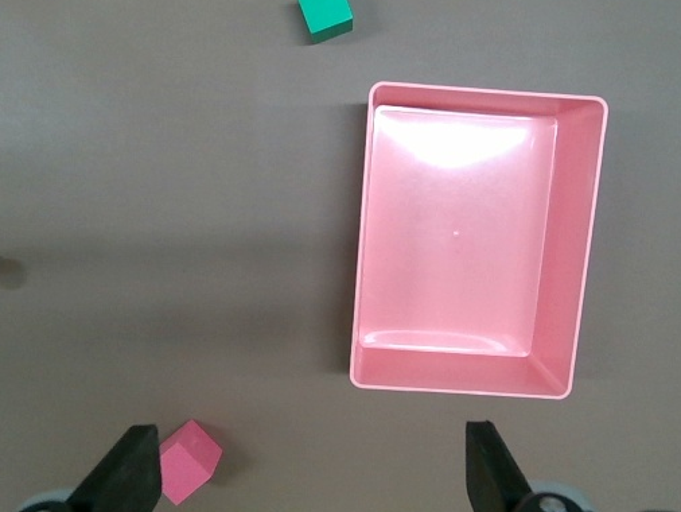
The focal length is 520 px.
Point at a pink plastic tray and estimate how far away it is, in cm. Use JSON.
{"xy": [481, 183], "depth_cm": 63.3}
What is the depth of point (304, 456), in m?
0.689
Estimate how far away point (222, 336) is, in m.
0.666
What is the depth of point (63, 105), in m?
0.626
